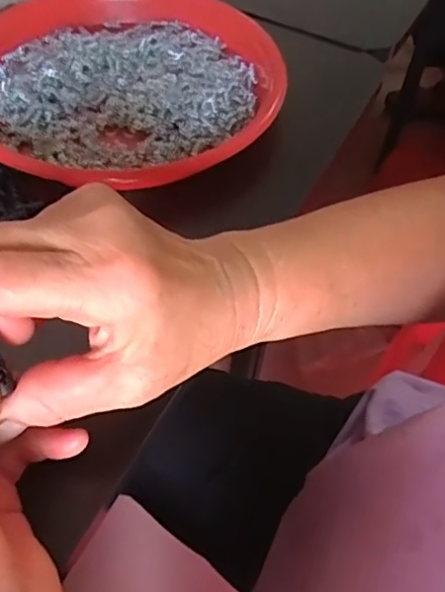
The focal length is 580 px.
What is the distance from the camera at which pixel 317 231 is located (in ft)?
0.961

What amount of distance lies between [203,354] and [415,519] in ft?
0.389

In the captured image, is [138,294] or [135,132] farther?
[135,132]

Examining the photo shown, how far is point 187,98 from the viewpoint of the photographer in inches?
16.14

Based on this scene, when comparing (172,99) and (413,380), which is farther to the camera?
(413,380)

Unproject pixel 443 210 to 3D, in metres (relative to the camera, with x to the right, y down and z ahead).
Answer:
(0.119, -0.046, 0.315)

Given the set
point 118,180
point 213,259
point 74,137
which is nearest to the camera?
point 213,259

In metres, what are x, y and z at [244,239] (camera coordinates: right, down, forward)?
(0.011, -0.027, 0.278)

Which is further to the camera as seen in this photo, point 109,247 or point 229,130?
point 229,130

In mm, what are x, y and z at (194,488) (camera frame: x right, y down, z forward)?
(-26, 177, 538)

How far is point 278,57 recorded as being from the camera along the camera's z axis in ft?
1.427

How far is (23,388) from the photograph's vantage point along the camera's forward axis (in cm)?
22.2

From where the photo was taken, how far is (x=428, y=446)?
0.884 ft

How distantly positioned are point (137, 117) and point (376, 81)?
224 millimetres

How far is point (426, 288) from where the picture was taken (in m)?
0.301

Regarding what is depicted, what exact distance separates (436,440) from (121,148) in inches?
10.53

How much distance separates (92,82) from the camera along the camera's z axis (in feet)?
1.385

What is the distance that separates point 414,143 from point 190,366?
1717 millimetres

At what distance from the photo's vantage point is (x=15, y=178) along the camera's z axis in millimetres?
368

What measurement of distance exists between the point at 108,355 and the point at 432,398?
35.4cm

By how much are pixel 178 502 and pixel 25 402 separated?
1.156 ft

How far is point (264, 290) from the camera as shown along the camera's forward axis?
264 mm

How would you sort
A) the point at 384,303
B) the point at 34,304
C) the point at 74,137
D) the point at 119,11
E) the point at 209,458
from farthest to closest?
the point at 209,458, the point at 119,11, the point at 74,137, the point at 384,303, the point at 34,304
